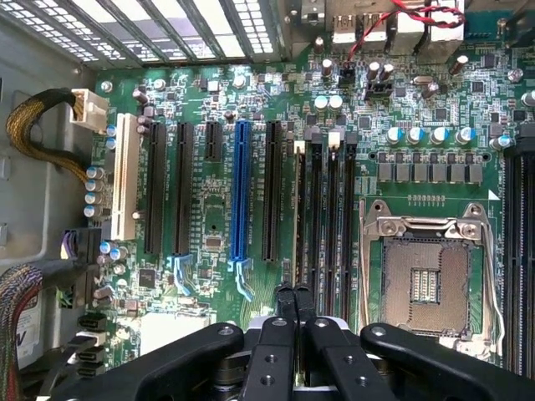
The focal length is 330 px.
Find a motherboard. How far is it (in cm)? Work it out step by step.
Pixel: (244, 180)
Edges: (87, 206), (504, 202)
Apparent size = sqrt((504 - 87)^2 + (206 - 202)^2) = 417 px
Physical size: about 26.8 cm
Distance from the camera = focal length * physical size / apparent size = 330 * 26.8 / 417 = 21.2 cm
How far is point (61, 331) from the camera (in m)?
0.226
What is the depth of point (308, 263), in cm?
20.8
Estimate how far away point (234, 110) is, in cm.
22.3
